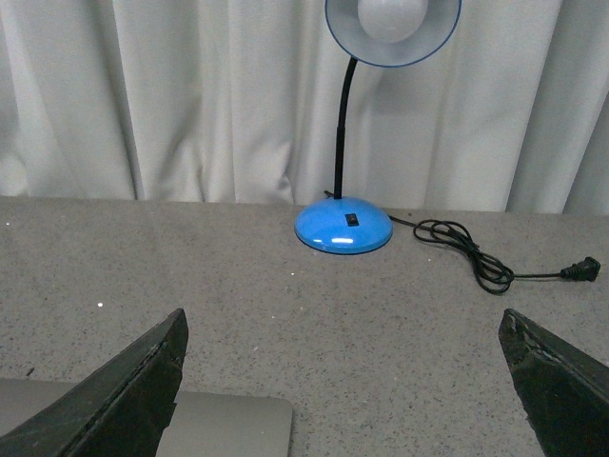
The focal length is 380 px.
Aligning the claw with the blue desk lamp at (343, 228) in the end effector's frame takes 2 inches to the right and 8 inches down.
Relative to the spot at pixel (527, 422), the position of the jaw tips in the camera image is higher.
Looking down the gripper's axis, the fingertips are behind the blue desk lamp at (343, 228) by 15 inches.
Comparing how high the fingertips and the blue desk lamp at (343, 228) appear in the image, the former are lower.
